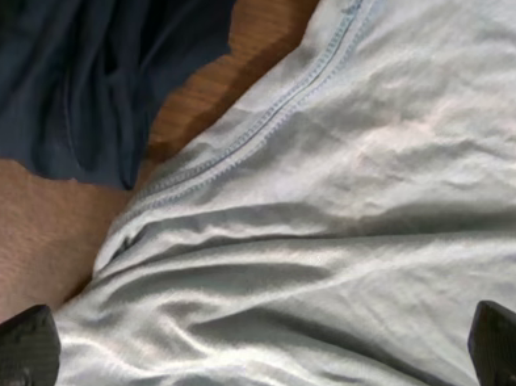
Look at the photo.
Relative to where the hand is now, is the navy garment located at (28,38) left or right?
Looks like left.
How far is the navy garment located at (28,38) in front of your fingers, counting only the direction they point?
That'd be 3.1 inches.
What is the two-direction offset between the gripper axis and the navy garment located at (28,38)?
Move the gripper 3.2 inches left and 2.0 inches up.
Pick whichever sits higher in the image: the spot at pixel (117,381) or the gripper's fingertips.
In the image, the gripper's fingertips appear higher than the spot at pixel (117,381).
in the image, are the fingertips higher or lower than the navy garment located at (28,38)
In the image, the fingertips appear lower than the navy garment located at (28,38).
